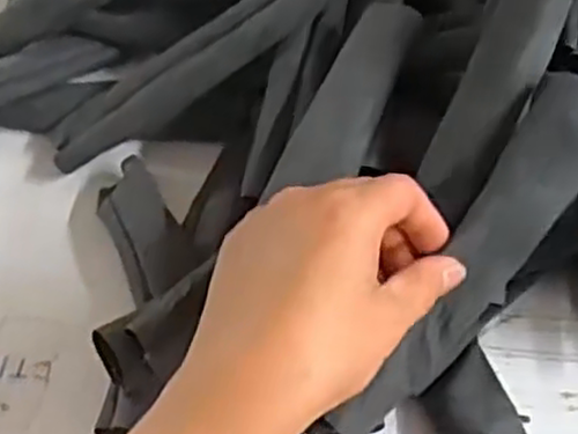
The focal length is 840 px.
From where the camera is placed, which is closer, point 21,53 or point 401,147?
point 401,147

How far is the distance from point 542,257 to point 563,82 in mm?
86

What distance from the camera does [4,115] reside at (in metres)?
0.506

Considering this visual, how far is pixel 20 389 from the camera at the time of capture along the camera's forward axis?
413 millimetres

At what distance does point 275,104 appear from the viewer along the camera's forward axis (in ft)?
1.418

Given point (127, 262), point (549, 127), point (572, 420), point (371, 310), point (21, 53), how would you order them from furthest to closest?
point (21, 53), point (127, 262), point (572, 420), point (549, 127), point (371, 310)

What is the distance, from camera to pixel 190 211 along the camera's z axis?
45.7 cm

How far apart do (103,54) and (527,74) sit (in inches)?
10.76

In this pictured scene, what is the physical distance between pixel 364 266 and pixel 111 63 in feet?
0.936

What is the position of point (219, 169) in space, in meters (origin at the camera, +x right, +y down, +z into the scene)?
(-0.039, -0.026, 0.472)

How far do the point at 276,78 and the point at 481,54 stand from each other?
11.2 centimetres

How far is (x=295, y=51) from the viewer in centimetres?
44.5

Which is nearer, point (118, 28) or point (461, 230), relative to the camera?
point (461, 230)

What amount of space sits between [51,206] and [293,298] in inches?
8.95

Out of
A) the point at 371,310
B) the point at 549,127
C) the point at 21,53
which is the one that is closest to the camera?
the point at 371,310

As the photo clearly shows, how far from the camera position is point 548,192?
35.4cm

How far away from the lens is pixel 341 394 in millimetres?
300

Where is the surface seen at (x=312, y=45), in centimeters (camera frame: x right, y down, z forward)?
(1.3, -9.0, 44.3)

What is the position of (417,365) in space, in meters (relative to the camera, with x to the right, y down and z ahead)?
(0.057, 0.066, 0.367)

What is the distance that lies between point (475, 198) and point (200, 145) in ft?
0.676

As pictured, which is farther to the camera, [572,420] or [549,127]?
[572,420]

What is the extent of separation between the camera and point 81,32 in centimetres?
51.8

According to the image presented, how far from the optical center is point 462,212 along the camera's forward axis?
358 millimetres
